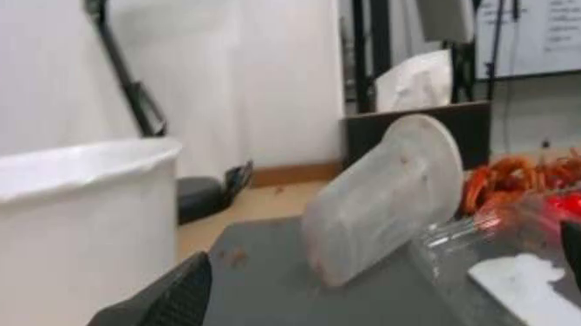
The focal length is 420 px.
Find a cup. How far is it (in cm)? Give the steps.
Pixel: (384, 205)
Edges: (305, 242), (458, 148)
Span in pixels = √((458 − 305)² + (242 − 148)²) = 180 px
Physical span ≈ 15.7 cm
Depth = focal length × physical span / span in pixels = 420 × 15.7 / 180 = 36.6 cm
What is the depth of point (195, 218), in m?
0.550
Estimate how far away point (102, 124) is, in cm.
70.6
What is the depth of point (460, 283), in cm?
31.1
